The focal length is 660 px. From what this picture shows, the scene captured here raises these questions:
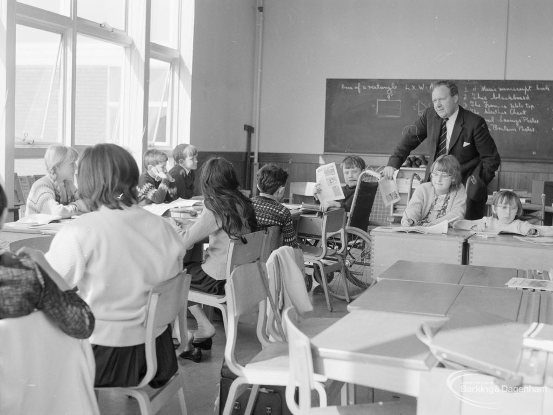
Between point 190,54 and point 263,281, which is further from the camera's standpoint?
point 190,54

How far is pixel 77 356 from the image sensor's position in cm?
160

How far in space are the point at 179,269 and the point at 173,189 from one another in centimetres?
357

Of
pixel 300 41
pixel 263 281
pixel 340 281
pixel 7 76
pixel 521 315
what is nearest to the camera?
pixel 521 315

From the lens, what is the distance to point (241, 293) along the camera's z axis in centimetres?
228

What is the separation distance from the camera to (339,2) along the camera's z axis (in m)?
9.33

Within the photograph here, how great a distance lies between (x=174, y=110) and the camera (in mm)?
7934

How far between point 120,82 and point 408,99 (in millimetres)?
3984

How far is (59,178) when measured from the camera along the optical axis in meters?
4.31

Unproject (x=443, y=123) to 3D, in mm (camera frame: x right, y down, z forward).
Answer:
(1228, -620, 4859)

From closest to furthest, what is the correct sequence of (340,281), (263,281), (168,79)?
(263,281) → (340,281) → (168,79)

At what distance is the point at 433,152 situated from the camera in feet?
16.1

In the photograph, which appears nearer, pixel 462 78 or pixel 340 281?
pixel 340 281

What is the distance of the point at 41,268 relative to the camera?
150 cm

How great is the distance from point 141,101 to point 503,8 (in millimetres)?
4919

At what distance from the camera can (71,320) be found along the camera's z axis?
1.53 m

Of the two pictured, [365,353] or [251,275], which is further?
[251,275]

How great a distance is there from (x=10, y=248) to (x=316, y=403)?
4.67ft

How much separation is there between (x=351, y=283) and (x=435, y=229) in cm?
207

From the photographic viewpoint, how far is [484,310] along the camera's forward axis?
2.09m

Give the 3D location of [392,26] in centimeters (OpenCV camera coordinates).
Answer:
(160, -250, 912)

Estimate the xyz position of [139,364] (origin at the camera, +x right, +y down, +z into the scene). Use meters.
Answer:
(-0.46, 0.52, 2.20)

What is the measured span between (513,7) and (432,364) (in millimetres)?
8154
